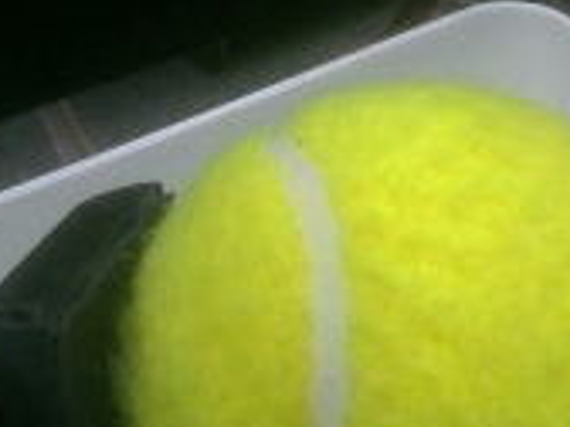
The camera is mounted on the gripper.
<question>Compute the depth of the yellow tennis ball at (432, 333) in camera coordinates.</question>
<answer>~5.1 cm</answer>
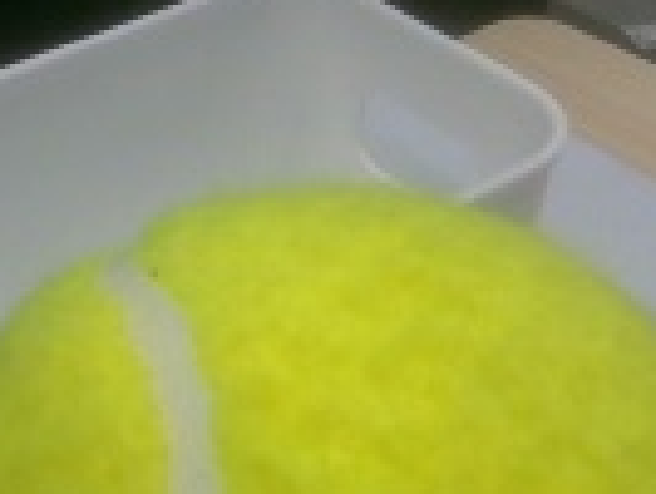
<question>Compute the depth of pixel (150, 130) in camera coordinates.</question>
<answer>~26.5 cm</answer>
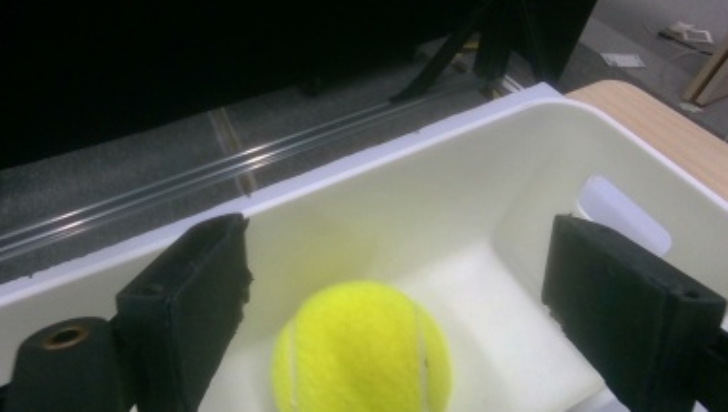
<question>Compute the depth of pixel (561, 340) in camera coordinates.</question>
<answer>~20.2 cm</answer>
